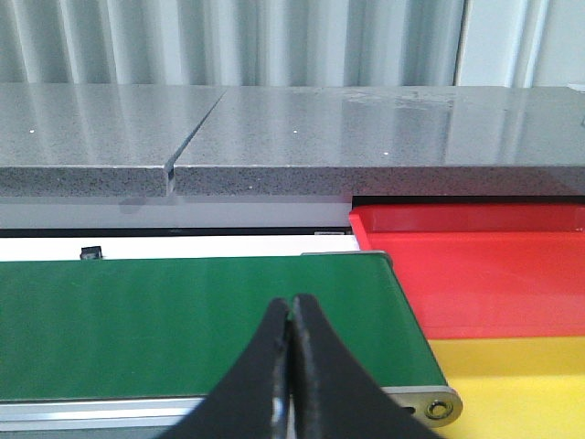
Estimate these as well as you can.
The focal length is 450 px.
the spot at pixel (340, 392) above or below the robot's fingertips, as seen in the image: below
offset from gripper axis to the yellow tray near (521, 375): 17.3cm to the right, then 17.1cm down
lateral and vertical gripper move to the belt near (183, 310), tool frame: 7.9cm to the left, then 10.8cm down
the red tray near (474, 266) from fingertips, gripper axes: 19.8cm to the right, then 16.4cm down, then 34.8cm forward
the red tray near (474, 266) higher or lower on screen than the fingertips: higher
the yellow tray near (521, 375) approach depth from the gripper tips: 18.5cm
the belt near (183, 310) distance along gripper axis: 17.4cm
